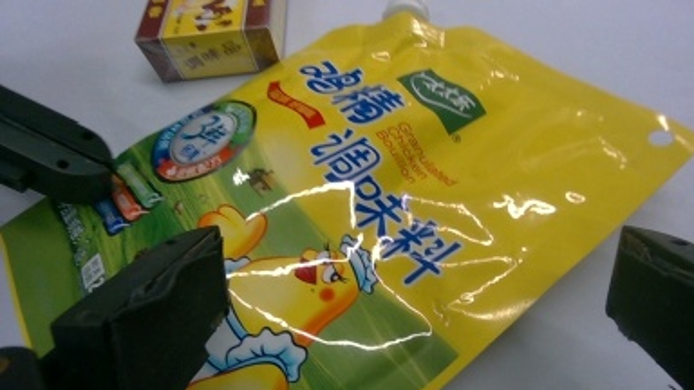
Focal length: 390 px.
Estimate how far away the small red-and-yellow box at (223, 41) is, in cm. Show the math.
Physical size ≈ 6.3 cm
Endpoints: (136, 41), (282, 41)
Apparent size = 282 − 136 = 146 px
Depth = focal length × physical size / apparent size = 390 × 6.3 / 146 = 16.8 cm
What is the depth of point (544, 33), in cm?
19.3
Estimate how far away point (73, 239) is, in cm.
13.3
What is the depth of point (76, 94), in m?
0.190
